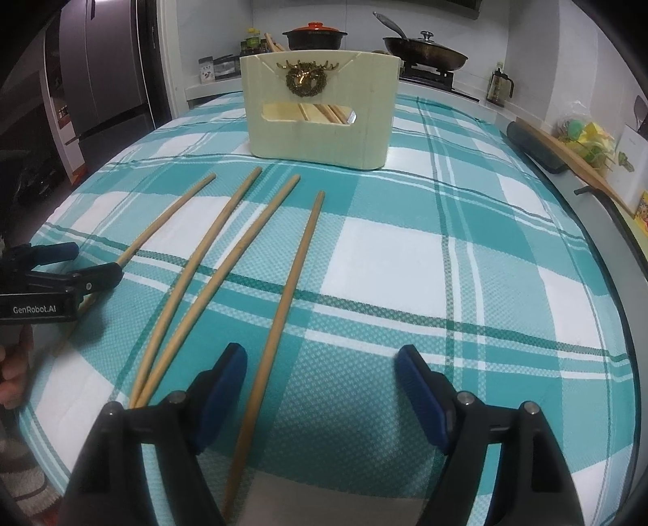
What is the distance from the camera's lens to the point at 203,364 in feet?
0.37

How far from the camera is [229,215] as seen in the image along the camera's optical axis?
185 mm

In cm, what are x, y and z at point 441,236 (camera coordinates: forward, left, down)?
(17.4, -9.3, -3.3)

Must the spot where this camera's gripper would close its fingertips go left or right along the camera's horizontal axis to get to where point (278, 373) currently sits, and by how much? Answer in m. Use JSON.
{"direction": "left", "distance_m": 0.021}

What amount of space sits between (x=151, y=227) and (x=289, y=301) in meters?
0.15

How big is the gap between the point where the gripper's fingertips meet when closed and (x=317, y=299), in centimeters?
2.7

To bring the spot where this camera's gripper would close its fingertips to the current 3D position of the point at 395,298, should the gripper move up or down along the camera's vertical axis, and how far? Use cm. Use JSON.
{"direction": "up", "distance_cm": 2.6}

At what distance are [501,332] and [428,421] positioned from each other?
0.09 meters

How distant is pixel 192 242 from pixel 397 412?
17.1 centimetres

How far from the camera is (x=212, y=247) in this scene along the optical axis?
6.47 inches

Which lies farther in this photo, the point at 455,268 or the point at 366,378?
the point at 455,268

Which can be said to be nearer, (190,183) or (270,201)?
(270,201)

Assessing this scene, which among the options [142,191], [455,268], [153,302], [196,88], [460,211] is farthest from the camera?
[196,88]

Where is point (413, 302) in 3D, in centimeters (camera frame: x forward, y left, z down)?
(13.8, -5.5, 1.3)

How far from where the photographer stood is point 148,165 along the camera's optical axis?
10.85 inches

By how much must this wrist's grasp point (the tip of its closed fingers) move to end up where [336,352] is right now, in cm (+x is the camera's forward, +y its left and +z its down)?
(-1.0, -0.7, 0.0)

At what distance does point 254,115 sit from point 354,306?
22.3cm

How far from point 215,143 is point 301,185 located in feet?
0.64

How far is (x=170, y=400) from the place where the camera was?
2.61 inches

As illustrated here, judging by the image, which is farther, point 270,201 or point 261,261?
point 270,201

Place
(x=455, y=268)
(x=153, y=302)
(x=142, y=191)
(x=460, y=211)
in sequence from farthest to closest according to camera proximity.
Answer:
(x=142, y=191) > (x=460, y=211) > (x=455, y=268) > (x=153, y=302)

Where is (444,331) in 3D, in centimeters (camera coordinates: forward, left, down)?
(12.5, -7.0, 2.9)

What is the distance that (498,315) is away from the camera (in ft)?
0.42

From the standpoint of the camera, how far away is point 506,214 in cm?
20.1

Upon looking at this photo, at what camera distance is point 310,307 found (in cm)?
13.6

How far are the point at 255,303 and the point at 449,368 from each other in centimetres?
11.2

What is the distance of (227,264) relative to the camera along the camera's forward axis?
0.491ft
